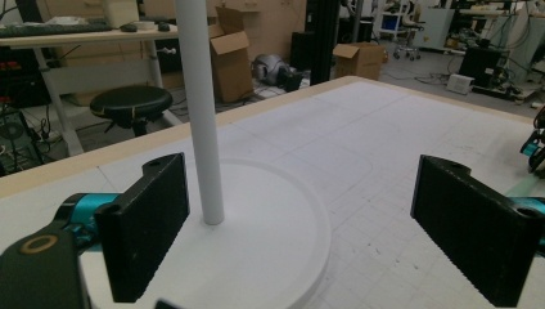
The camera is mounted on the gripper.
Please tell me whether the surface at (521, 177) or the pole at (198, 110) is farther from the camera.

Of the pair the surface at (521, 177) and the pole at (198, 110), the one farther out is the surface at (521, 177).

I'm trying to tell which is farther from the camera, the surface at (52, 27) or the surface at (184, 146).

Between the surface at (52, 27) and the surface at (184, 146), the one lying at greater depth is the surface at (52, 27).

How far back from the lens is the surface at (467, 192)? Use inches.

The estimated depth of the surface at (467, 192) from the camera is 2.8 inches.

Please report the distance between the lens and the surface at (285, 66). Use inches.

The z-distance from the camera to the surface at (285, 66) is 112.8 inches.

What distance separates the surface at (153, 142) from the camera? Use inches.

From where the picture was taken, the surface at (153, 142) is about 15.9 inches away.

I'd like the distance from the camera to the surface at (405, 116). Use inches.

In this image, the depth of the surface at (405, 116) is roughly 20.5 inches.

